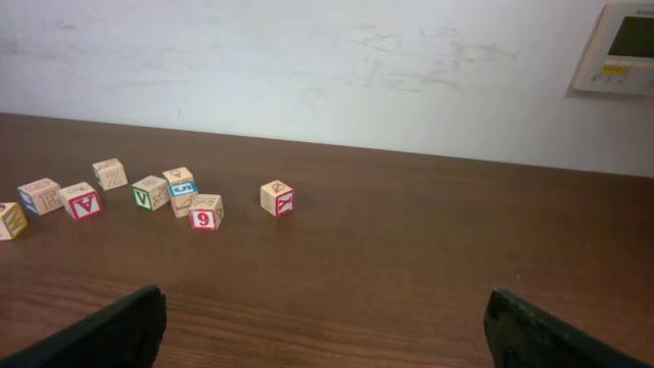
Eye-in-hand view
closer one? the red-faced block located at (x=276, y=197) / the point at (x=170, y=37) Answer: the red-faced block located at (x=276, y=197)
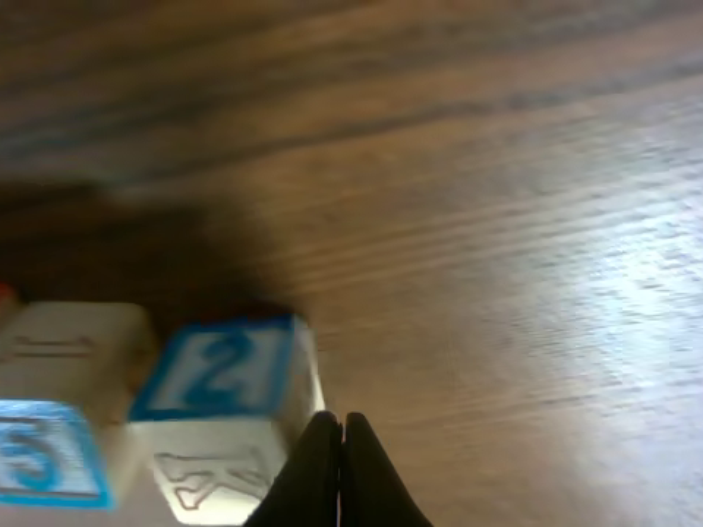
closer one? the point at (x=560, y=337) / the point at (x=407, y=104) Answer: the point at (x=407, y=104)
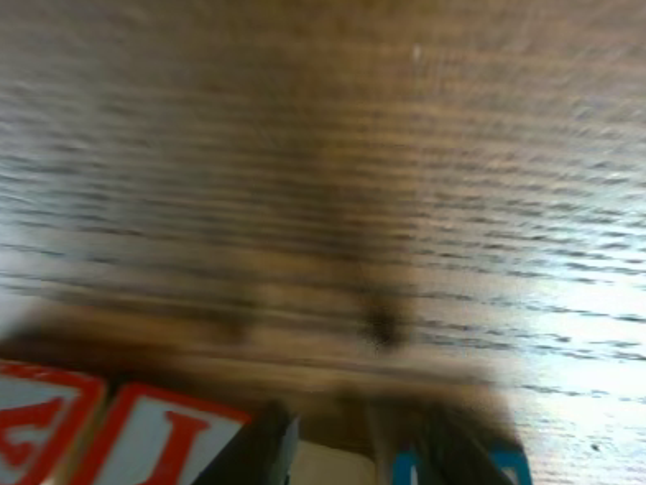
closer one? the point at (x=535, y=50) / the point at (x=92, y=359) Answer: the point at (x=535, y=50)
